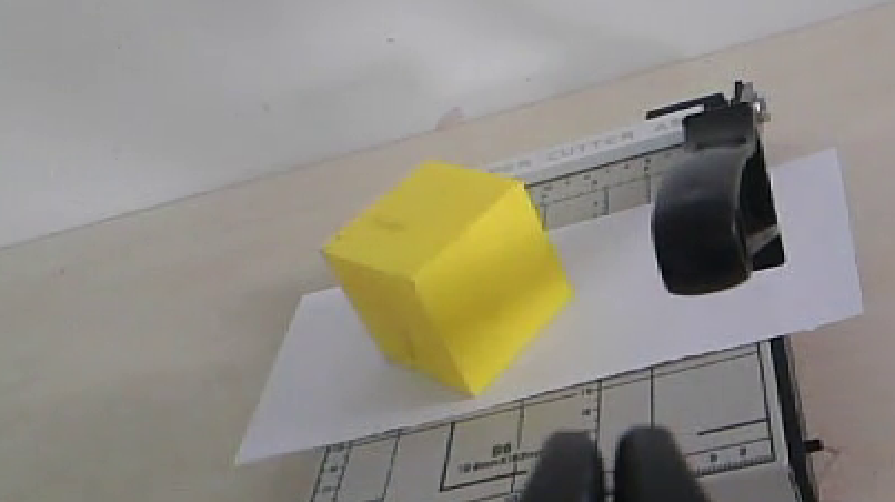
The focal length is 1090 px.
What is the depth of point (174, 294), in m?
0.637
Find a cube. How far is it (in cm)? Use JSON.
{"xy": [449, 272], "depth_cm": 39.4}
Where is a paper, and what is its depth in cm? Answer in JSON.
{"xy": [332, 389], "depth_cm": 44.7}
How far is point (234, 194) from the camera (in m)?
0.719
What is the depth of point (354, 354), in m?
0.463
